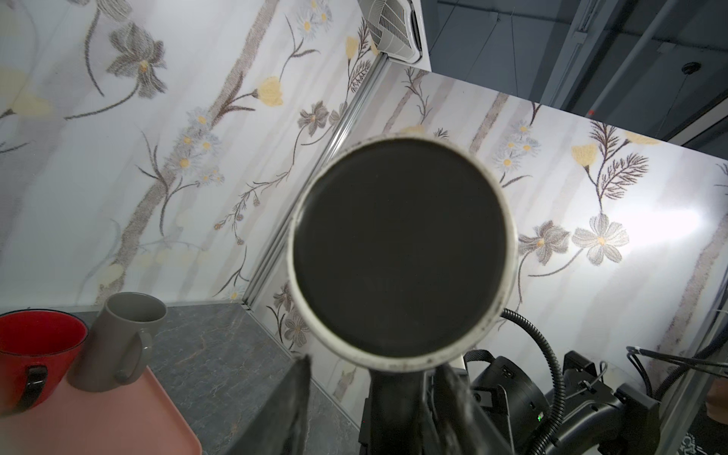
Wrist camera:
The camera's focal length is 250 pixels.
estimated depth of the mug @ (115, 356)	37.3 cm
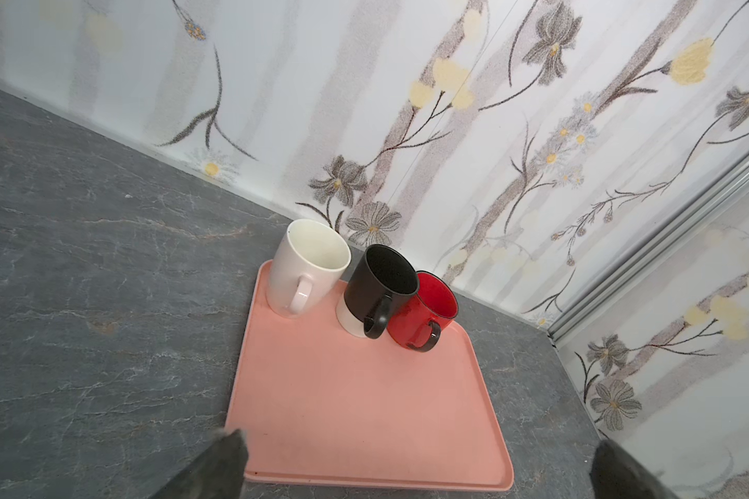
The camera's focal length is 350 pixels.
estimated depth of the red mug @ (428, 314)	49.1 cm
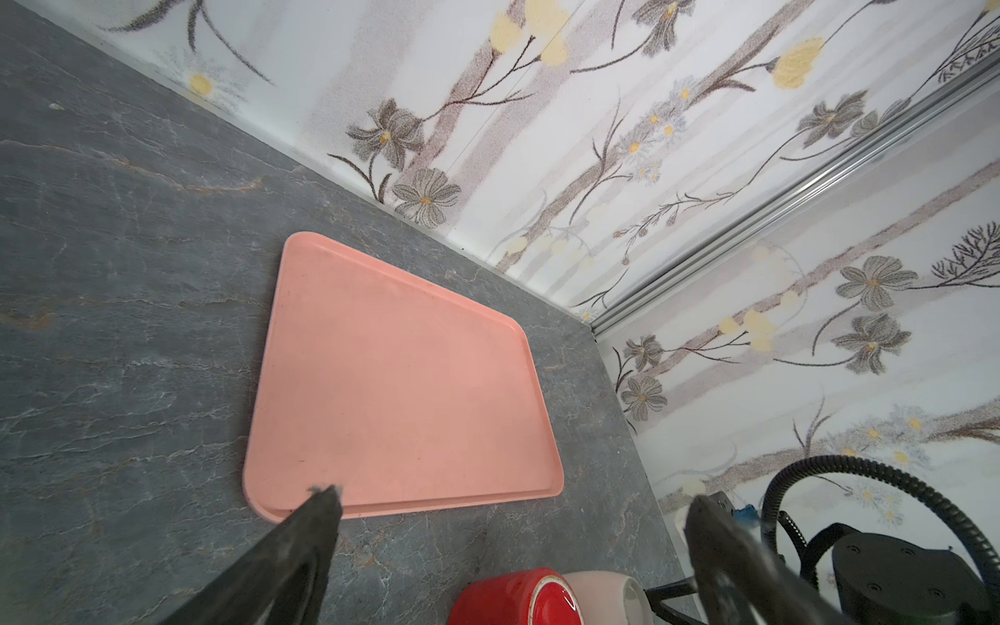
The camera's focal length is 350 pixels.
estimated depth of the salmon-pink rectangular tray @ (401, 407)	36.3 cm
